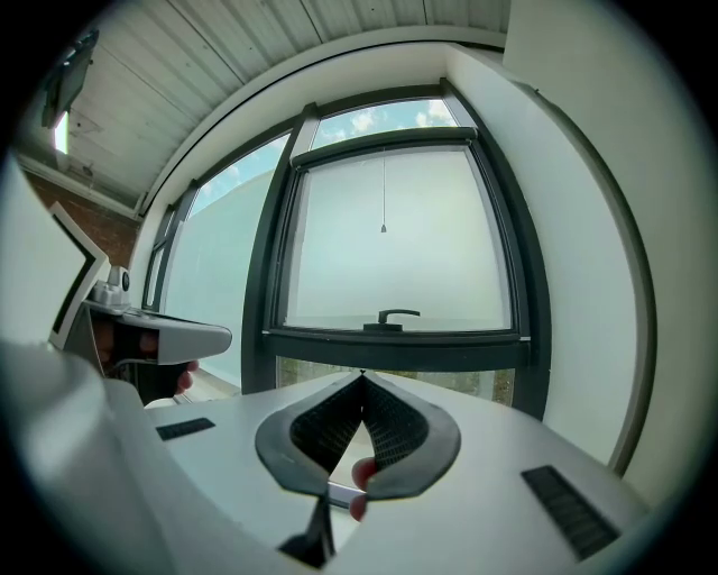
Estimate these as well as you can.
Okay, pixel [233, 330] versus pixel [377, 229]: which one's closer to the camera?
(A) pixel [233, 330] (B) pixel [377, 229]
B
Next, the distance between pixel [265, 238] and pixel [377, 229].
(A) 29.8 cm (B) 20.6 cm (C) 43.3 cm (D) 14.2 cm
C
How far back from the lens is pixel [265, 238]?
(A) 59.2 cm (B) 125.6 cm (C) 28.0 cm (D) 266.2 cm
A
